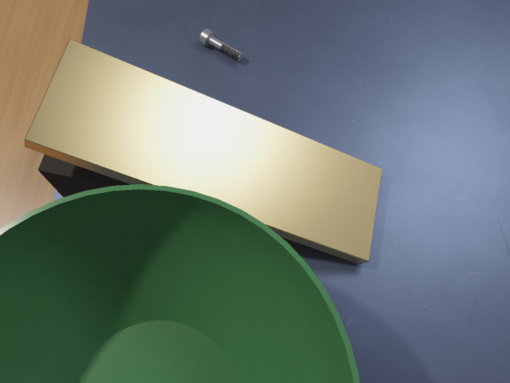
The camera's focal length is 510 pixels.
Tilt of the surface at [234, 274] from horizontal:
53 degrees
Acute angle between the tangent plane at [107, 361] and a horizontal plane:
0 degrees
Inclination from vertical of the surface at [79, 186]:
0 degrees
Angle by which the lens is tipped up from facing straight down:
23 degrees
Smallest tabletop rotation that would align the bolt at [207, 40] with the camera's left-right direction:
35 degrees
